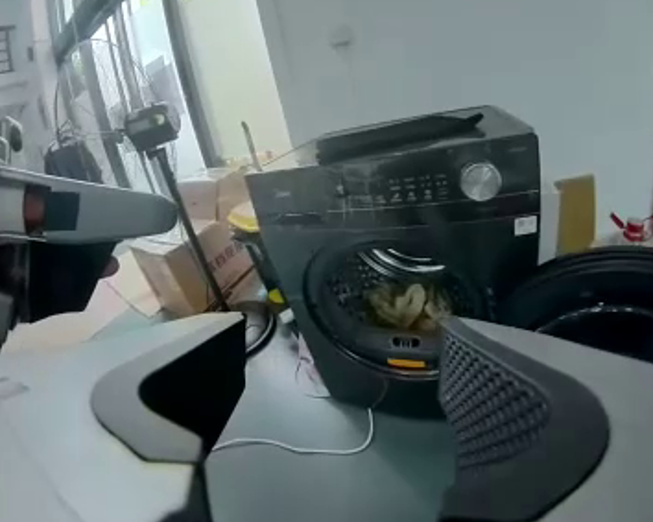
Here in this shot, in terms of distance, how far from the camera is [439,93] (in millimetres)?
893

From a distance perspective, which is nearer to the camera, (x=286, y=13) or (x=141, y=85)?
(x=286, y=13)

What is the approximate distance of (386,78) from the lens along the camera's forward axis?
3.072 ft

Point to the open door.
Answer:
[639, 303]

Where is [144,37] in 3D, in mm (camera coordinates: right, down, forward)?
(-1536, -1678, 1562)

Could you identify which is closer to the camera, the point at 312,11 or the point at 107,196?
the point at 107,196

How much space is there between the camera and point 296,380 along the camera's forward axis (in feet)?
3.672

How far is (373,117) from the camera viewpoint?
3.451 feet

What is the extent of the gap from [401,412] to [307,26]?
1.526 meters

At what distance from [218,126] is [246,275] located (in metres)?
1.062

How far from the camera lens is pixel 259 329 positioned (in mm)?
1375

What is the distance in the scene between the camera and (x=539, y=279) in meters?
0.381

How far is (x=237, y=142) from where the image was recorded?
5.797 ft

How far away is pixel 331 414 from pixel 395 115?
116.0 centimetres

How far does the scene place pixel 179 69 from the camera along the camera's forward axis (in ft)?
5.149

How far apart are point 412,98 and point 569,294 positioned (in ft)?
3.039

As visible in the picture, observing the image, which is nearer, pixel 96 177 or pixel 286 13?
pixel 286 13

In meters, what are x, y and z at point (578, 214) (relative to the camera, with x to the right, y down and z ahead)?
(1.047, -0.128, 0.909)
